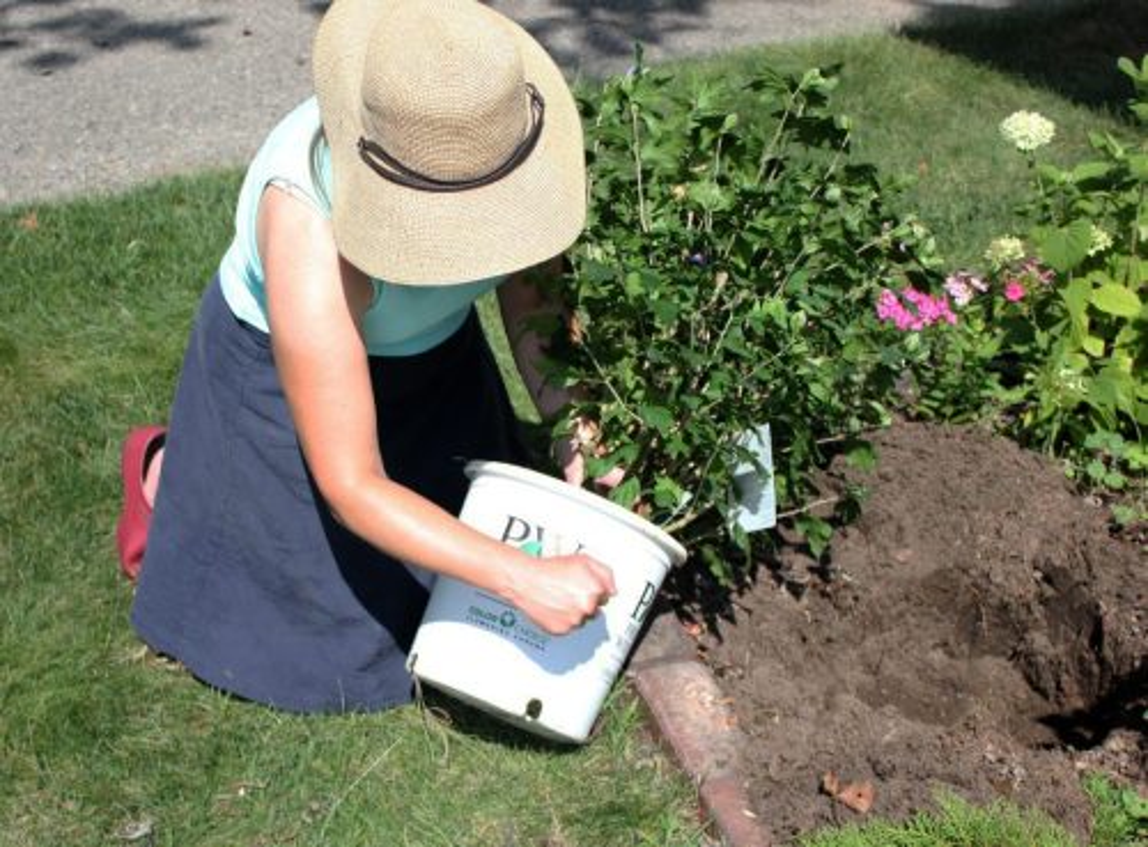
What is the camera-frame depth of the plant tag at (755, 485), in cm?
267.8
